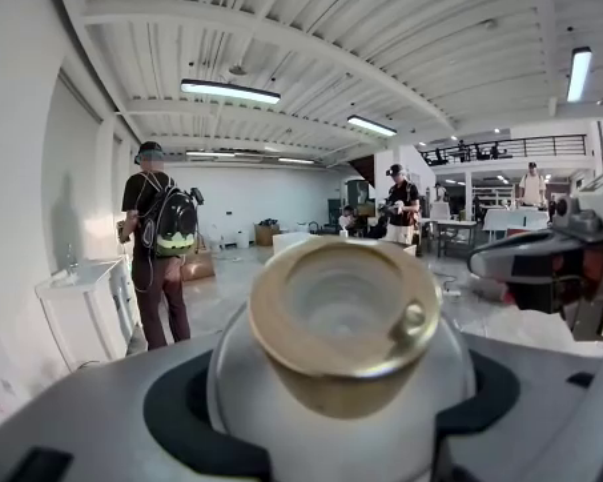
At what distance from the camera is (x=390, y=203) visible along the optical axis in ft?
9.063

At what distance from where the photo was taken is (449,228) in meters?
3.910

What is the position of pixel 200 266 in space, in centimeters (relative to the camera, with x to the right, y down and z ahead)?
(-194.1, 50.1, 378.0)

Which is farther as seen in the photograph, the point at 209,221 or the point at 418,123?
the point at 209,221

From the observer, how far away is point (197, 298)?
2.904 meters

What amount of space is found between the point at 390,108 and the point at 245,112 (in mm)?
2704

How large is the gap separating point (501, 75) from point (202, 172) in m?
7.000

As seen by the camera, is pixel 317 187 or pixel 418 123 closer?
pixel 418 123

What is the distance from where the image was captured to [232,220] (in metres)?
6.266

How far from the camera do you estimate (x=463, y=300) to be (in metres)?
2.047

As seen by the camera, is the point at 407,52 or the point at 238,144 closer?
the point at 407,52

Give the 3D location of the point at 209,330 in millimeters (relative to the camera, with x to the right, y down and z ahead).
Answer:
(-1019, 973, 2088)

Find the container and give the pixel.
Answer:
[342,348]

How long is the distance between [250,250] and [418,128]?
18.479 feet

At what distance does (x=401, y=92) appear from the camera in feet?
7.355

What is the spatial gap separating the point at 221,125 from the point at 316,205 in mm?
3779

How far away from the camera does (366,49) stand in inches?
66.14

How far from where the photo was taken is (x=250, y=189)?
632.0 cm
